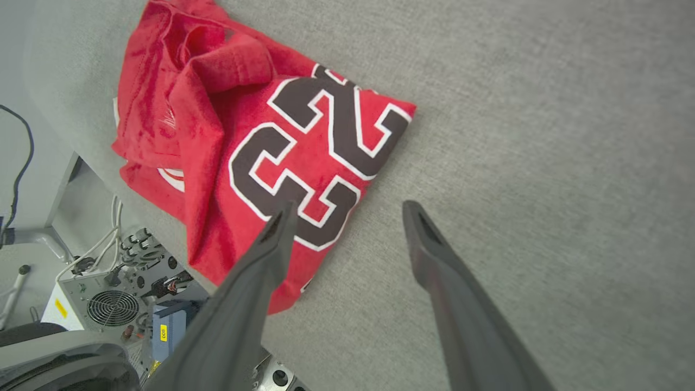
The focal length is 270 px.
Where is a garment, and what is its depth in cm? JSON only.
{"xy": [252, 132], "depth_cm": 15.1}
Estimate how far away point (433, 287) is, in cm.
7.9
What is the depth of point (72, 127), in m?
0.301
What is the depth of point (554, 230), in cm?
13.1
